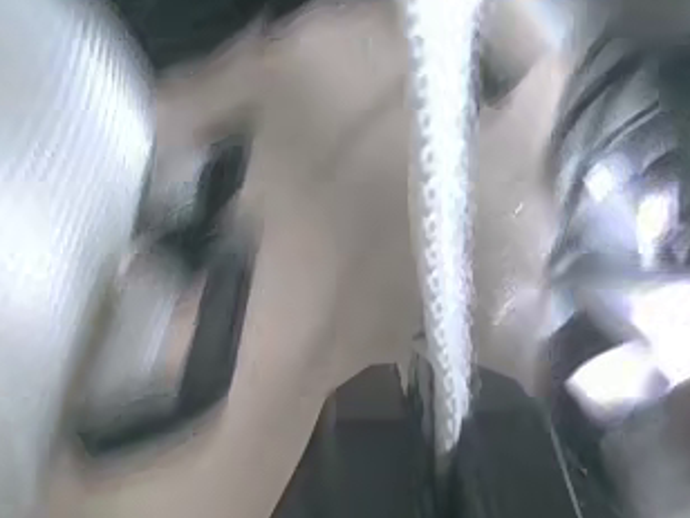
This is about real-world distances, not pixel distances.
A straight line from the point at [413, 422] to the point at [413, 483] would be 0.3 inches long.
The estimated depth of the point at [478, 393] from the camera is 3.1 inches.
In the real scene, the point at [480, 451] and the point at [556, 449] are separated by 0.3 inches, point to point.
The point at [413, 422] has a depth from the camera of 2.9 inches.
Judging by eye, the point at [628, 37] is 11.3 inches from the camera.
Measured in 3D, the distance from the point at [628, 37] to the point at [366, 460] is 9.8 inches.
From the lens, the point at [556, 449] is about 2.8 inches away.
